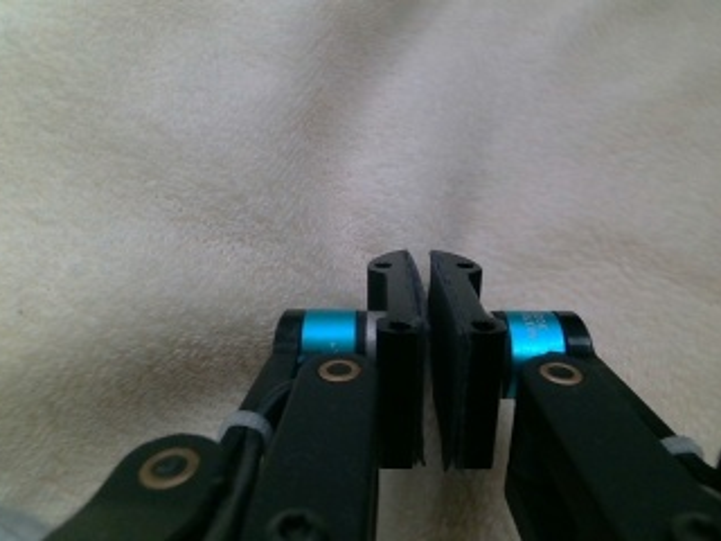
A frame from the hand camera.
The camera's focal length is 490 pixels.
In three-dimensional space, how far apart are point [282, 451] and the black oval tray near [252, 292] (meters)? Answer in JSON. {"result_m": null}
Any towel in view? Answer in JSON. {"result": true}
